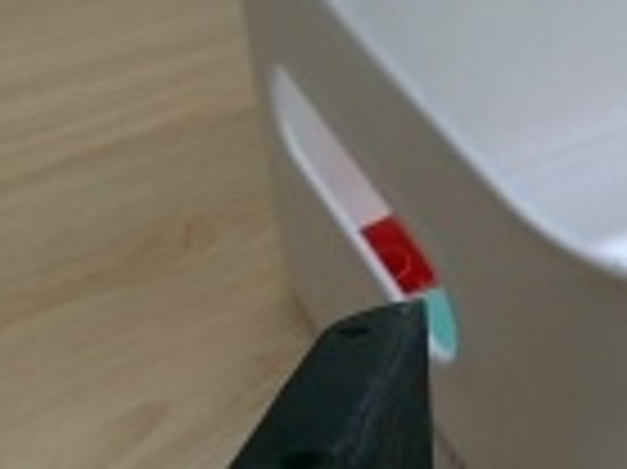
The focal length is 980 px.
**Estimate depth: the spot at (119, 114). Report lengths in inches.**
15.3 in

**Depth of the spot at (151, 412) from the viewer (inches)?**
11.7 in

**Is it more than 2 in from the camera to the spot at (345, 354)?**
yes

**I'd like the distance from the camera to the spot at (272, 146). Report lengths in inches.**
10.2 in

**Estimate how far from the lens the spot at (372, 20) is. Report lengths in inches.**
11.4 in

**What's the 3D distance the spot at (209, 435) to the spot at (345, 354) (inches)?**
8.1 in

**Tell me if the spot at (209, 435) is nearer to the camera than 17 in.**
yes

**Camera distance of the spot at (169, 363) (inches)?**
12.1 in

